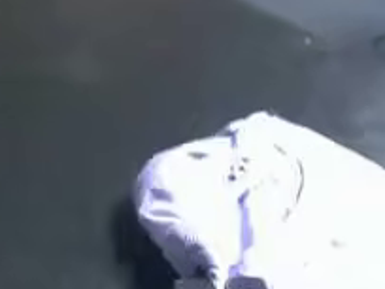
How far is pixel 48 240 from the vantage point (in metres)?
0.259

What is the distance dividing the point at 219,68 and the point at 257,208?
189mm

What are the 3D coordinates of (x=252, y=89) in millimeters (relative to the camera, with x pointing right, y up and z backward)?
(41, 38, -429)

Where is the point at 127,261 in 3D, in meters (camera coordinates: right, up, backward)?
(-0.027, -0.049, -0.260)

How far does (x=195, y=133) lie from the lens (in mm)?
364

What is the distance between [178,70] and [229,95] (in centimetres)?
4.0

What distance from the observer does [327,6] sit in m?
3.653

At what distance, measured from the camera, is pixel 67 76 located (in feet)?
1.236

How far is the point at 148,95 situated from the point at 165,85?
0.020 meters

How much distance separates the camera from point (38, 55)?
0.391 meters

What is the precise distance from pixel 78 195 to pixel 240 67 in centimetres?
20.8

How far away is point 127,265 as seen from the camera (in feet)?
0.845

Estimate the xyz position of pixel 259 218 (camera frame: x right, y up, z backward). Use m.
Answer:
(0.029, -0.032, -0.274)

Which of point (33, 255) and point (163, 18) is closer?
point (33, 255)

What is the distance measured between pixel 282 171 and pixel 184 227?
0.063 metres

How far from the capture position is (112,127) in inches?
13.54

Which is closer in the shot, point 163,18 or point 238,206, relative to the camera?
point 238,206

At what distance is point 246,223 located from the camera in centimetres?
26.9

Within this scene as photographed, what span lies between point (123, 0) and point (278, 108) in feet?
0.563

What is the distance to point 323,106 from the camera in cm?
43.9
